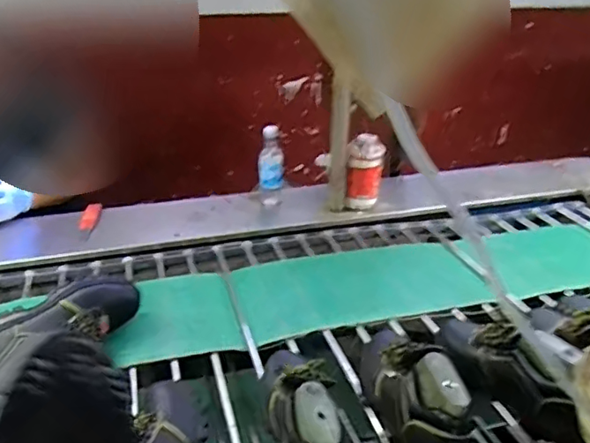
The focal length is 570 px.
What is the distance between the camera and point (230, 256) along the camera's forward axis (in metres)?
1.450

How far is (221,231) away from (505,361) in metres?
0.850

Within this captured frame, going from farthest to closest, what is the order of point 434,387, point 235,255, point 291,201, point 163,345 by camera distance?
point 291,201, point 235,255, point 163,345, point 434,387

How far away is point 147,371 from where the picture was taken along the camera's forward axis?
3.415ft

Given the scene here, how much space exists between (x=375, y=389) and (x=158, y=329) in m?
0.454

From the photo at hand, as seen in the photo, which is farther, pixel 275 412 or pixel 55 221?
pixel 55 221

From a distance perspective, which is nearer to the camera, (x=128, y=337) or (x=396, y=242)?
(x=128, y=337)

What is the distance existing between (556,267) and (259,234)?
83.5 cm

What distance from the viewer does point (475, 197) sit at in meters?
1.737

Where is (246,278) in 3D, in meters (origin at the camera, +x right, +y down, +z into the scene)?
(-0.110, 0.130, 1.288)

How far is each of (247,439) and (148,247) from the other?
1.717 ft

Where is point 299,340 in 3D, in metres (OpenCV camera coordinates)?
(0.008, 0.228, 1.086)

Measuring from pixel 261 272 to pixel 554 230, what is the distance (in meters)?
0.917

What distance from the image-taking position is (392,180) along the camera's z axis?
164.9cm

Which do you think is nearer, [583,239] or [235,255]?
[235,255]

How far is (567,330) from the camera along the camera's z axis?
949 mm

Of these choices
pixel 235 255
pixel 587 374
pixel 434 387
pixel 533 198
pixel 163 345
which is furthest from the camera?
pixel 533 198

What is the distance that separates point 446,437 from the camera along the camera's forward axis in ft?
2.451

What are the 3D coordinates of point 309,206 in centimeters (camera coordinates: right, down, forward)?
(4.0, -4.3, 159.0)

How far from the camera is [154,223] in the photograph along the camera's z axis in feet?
5.120

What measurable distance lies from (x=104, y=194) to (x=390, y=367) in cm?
141.5

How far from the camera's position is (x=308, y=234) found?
1.545 meters

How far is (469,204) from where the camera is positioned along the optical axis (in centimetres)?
171.2
